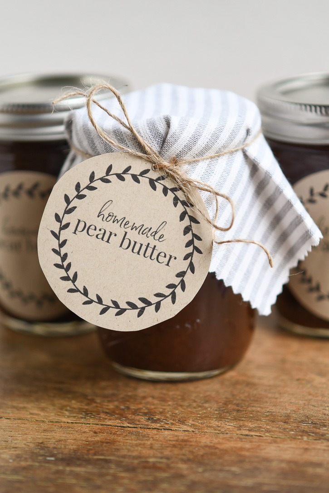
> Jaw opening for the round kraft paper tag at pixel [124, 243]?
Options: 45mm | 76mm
76mm
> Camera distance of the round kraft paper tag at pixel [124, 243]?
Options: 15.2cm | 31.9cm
31.9cm
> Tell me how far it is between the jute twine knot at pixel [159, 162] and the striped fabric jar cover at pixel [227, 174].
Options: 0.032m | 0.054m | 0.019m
0.032m
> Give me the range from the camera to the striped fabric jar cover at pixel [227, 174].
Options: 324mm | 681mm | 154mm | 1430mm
324mm
